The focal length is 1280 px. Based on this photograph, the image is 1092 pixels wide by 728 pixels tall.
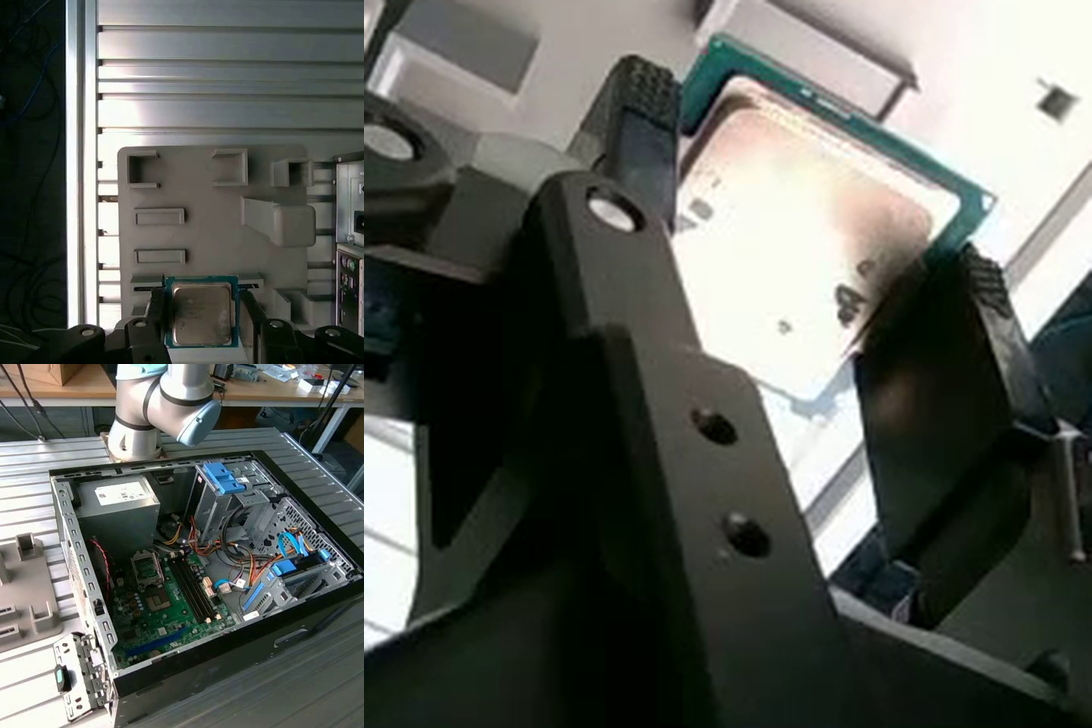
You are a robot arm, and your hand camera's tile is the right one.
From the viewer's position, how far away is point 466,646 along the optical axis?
0.074 metres

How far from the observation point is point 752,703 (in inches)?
2.73

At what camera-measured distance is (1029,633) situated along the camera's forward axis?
0.351 ft

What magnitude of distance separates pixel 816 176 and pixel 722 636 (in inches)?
3.23

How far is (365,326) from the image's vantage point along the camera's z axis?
0.347ft

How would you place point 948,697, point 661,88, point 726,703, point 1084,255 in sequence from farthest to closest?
point 1084,255 > point 661,88 > point 948,697 > point 726,703

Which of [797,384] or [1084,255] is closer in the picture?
[797,384]

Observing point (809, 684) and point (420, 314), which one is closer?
point (809, 684)

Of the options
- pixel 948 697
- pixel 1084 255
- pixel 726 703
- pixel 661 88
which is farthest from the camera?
pixel 1084 255

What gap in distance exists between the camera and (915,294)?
15.4 centimetres

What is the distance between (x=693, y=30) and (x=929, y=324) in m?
0.203

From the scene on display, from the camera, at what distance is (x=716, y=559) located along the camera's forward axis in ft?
0.256

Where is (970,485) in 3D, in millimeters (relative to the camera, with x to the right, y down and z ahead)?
(25, 12, 131)

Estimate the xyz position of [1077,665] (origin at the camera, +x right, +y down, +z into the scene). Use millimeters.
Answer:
(27, 23, 98)

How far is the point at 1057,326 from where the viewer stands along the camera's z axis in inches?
53.40

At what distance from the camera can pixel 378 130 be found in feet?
0.356

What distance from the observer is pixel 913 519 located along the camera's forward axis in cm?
13.6

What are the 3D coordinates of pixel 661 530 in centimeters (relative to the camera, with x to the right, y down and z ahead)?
(-0.4, 1.0, 7.8)

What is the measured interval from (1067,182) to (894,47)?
0.069 metres

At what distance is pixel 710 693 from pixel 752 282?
0.087 m

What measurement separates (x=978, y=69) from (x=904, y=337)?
8.05 inches

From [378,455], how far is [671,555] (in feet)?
1.176

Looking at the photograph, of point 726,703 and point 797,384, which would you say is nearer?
point 726,703
